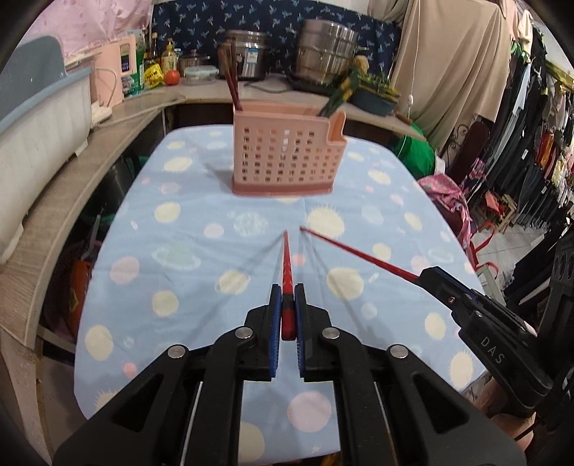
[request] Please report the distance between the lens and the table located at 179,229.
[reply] 11.7 inches
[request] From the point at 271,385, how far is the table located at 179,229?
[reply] 9.5 inches
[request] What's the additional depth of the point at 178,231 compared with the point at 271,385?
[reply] 4.2 inches
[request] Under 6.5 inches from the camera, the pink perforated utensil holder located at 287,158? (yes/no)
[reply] no
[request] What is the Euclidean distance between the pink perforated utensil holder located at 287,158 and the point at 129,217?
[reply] 10.9 inches
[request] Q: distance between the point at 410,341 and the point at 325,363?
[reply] 10.0 inches
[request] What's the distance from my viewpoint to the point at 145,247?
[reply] 10.5 inches
